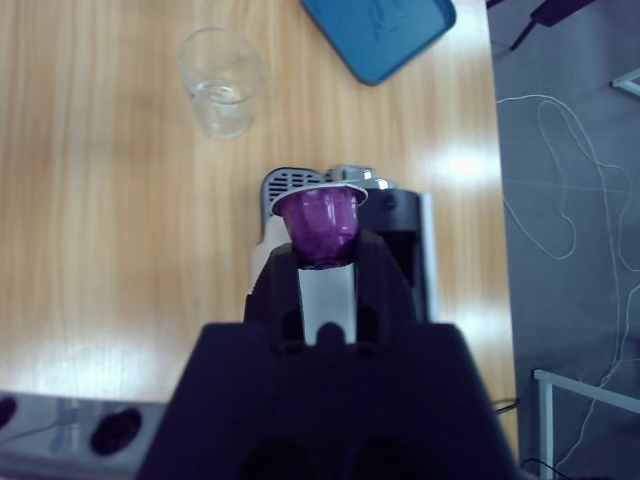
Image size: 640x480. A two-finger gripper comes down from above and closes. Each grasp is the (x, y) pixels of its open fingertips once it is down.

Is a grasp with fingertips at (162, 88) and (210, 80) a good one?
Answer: Yes

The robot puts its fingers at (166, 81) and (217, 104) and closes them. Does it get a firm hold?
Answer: No

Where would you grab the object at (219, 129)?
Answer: [[174, 85], [199, 81]]

